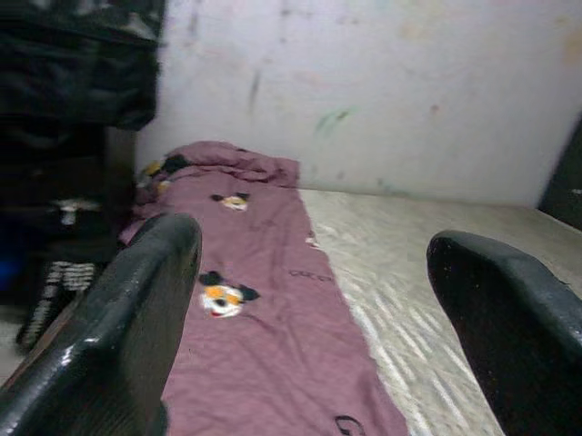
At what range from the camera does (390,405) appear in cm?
56.6

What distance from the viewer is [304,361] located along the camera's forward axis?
2.040 ft

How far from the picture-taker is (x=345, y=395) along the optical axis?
569 mm

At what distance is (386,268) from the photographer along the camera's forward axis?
101.1 cm

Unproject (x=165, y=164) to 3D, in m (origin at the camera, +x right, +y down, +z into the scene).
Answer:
(-0.444, -0.176, 1.286)

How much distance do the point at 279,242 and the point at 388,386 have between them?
0.464 meters

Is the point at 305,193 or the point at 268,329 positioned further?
the point at 305,193

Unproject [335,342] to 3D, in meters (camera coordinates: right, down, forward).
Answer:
(0.078, 0.233, 0.671)

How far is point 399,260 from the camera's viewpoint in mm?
1072

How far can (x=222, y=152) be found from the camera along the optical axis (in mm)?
1332

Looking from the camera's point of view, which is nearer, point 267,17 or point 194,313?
point 194,313

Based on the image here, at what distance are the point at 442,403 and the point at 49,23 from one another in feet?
3.611

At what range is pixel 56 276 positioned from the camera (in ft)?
3.109

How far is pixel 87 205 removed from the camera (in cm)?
102.2

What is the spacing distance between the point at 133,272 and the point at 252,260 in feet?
2.720

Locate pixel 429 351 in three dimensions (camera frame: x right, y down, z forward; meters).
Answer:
(0.272, 0.271, 0.727)

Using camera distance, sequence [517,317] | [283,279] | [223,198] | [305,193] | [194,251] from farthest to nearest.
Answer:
1. [305,193]
2. [223,198]
3. [283,279]
4. [194,251]
5. [517,317]

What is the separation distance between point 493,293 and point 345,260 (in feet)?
3.119

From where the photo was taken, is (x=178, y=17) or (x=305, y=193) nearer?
(x=178, y=17)

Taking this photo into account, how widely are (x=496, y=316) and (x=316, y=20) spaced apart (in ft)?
4.628

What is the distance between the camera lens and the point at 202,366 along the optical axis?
0.583 meters

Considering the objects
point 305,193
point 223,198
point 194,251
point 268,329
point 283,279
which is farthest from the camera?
point 305,193

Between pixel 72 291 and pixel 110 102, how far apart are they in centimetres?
49.6
